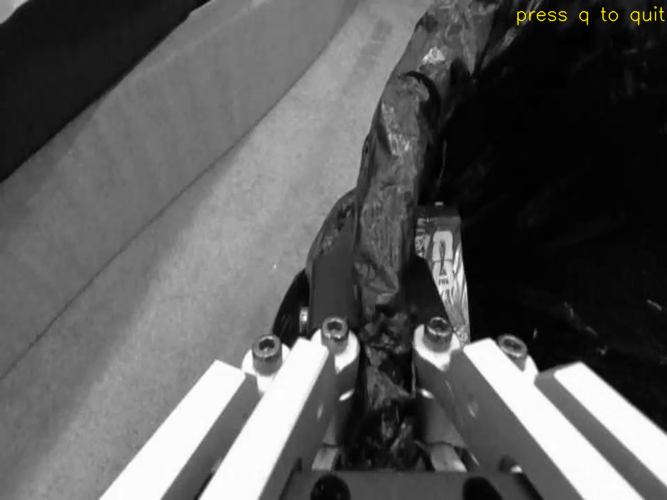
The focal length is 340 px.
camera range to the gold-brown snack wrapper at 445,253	22.5 centimetres.
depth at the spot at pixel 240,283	49.9 centimetres.
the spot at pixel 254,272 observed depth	51.0 centimetres.
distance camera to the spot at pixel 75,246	43.4 centimetres.
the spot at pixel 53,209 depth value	39.1 centimetres.
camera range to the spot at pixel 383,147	11.5 centimetres.
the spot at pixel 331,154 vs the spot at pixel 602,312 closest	The spot at pixel 602,312.
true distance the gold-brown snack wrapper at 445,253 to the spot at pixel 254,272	34.4 centimetres.
